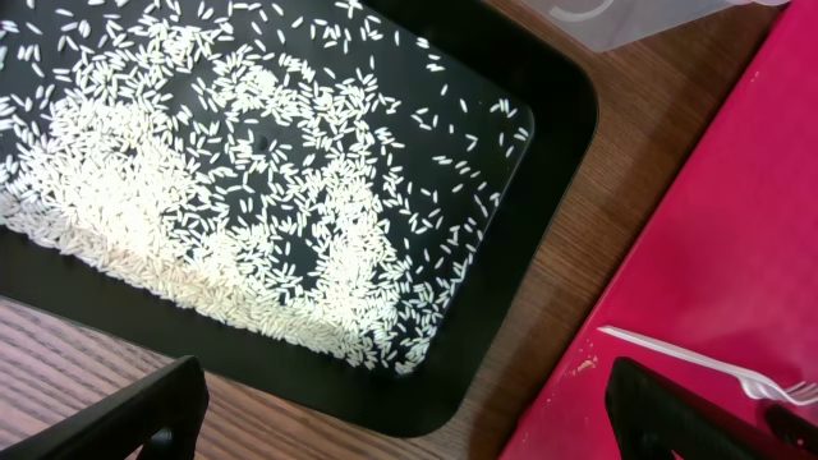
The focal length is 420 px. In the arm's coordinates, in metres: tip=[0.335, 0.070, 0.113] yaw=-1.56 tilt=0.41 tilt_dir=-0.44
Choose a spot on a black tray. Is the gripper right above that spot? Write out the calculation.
Black tray: pixel (401, 406)
Going straight down, the gripper lands at: (364, 275)
Gap right in the picture ≈ 0.017 m
Gap up in the picture ≈ -0.064 m
Picture right, in the arm's axes = (cos(yaw), sin(yaw)) = (cos(-1.56), sin(-1.56)) = (0.011, -1.000)
Picture up, in the arm's axes = (-sin(yaw), cos(yaw)) = (1.000, 0.011)
Move = gap right · picture right + gap up · picture up = 0.017 · (0.011, -1.000) + (-0.064) · (1.000, 0.011) = (-0.064, -0.018) m
New position = tip + move = (0.335, 0.070) + (-0.064, -0.018) = (0.271, 0.052) m
Distance to move = √((-0.064)² + (-0.018)²) = 0.066 m
Lined up (within 0.02 m)? 0.066 ≥ 0.02, so no
